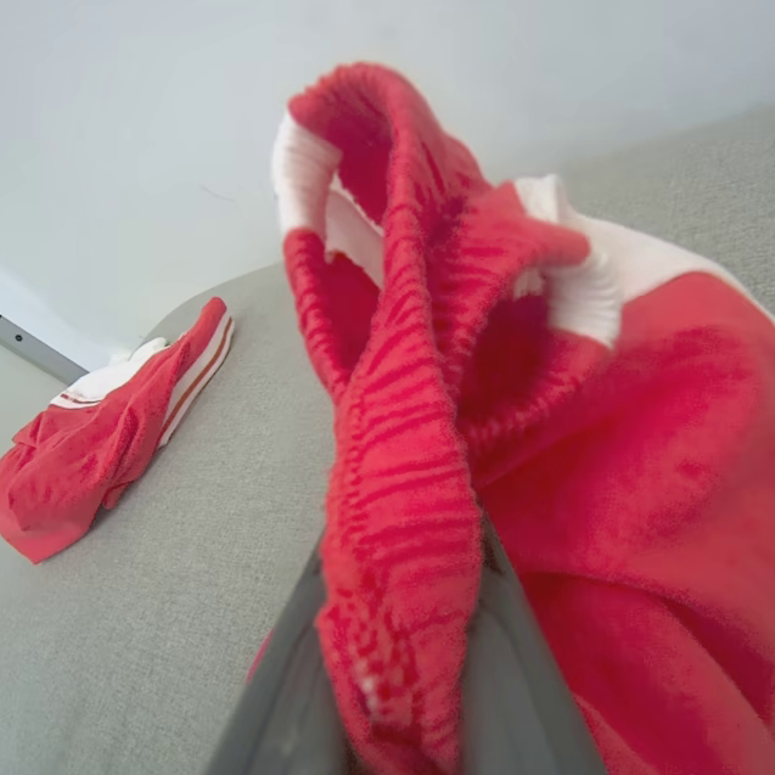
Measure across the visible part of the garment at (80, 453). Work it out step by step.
True size ≈ 22.4 cm
Endpoints: (0, 531), (226, 313)
Size in pixels = √((226 - 0)² + (531 - 313)²) = 314 px
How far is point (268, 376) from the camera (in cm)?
36.9
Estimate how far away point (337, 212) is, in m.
0.095
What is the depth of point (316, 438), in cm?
30.0
